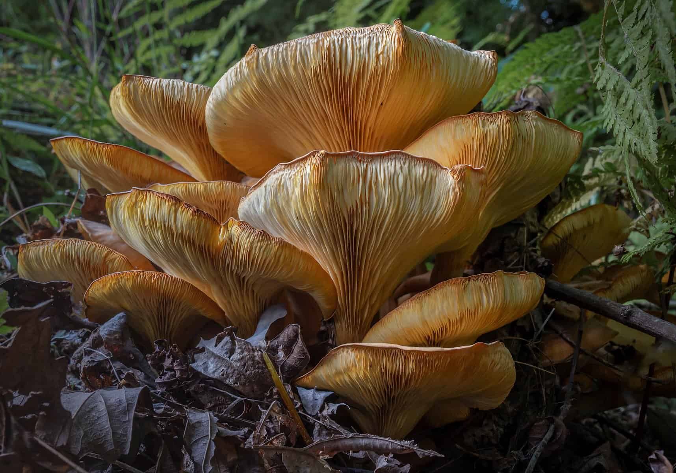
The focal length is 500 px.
Q: From the image, estimate how long the large mushroom cap at (342, 95) really is. Use metres. Tell me briefly.
A: Somewhere around 0.119m.
Q: how long is the dead twig at (286, 399)
Use metres. Tell me briefly.
A: About 0.037m, I think.
Q: Quick check: how far is the fallen oak leaf at (366, 446) from the large mushroom cap at (342, 95) in metres? Tell me briefly.
A: They're about 0.133m apart.
Q: Looking at this photo, what's the depth of the dead twig at (286, 399) in metres? Tell me briefly.
A: Somewhere near 0.181m.
